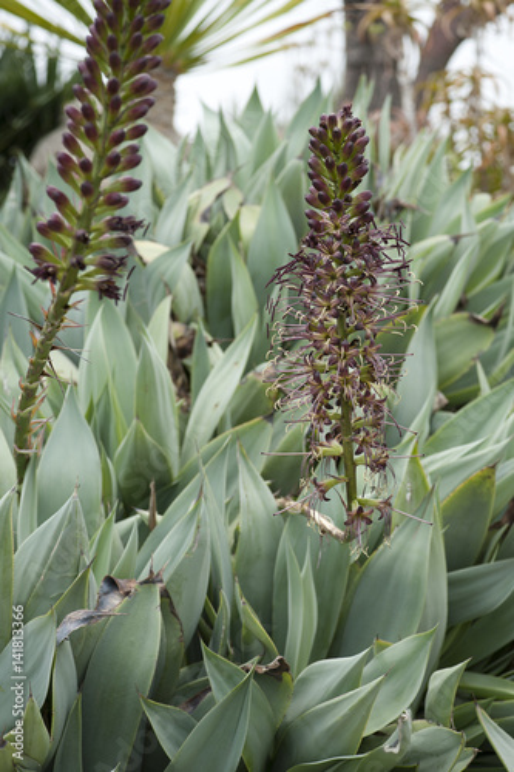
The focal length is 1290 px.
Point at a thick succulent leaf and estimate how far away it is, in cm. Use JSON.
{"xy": [436, 595], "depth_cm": 165.4}
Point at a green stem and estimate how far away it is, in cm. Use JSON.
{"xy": [39, 371], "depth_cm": 154.4}
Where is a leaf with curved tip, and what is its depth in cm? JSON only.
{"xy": [216, 392], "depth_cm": 194.0}
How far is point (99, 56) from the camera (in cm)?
145.6
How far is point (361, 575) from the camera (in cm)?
165.9
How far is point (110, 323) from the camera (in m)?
1.982
